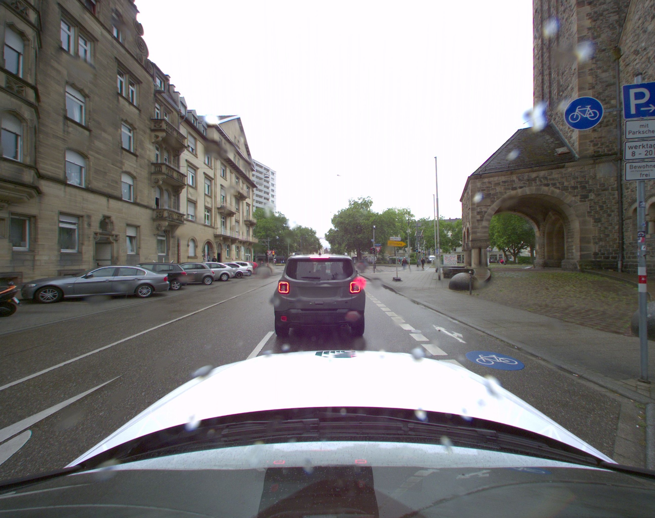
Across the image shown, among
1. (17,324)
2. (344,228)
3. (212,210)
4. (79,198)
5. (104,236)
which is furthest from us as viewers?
(344,228)

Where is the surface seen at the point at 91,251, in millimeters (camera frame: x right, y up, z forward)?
(-14469, 370, 14759)

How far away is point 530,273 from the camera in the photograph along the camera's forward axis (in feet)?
46.3

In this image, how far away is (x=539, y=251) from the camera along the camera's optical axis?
19.8m

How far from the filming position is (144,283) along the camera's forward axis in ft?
35.4

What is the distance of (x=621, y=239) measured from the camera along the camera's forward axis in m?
13.2

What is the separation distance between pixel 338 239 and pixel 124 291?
63.3 m

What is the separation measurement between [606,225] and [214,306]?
20.3m

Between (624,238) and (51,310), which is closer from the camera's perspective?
(51,310)

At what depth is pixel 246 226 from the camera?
4342 cm

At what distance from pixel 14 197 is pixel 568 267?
28.8 meters

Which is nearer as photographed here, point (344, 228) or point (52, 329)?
point (52, 329)

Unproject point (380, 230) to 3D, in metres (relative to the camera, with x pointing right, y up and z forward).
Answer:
(14.10, 7.83, 70.62)

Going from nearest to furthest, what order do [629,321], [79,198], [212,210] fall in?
1. [629,321]
2. [79,198]
3. [212,210]

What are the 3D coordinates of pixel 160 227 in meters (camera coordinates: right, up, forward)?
(-14.02, 2.44, 19.98)

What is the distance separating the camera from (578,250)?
14.3 m

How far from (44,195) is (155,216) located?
763 centimetres

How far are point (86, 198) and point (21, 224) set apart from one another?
10.6 ft

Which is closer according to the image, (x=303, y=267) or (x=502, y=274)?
(x=303, y=267)

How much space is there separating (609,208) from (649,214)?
1.99 meters

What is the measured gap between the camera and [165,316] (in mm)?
7110

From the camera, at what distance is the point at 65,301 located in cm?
944

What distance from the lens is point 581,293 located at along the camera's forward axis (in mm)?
8405
